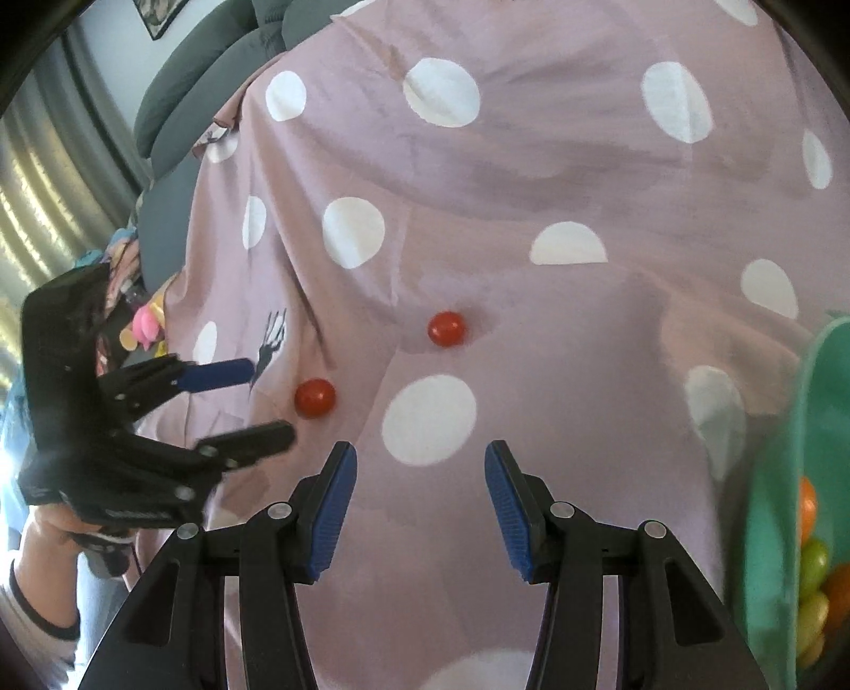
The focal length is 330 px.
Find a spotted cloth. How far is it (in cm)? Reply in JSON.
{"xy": [600, 180], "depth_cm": 21.0}
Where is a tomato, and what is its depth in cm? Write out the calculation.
Pixel: (317, 394)
Edge pixels: (315, 378), (315, 417)
Size in pixels = 417 - 378 = 39 px
Actual size ≈ 3.1 cm
Depth = focal length * actual size / size in pixels = 330 * 3.1 / 39 = 26.2 cm
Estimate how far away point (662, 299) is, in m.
0.17
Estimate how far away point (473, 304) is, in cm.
25.5
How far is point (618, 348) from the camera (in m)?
0.18
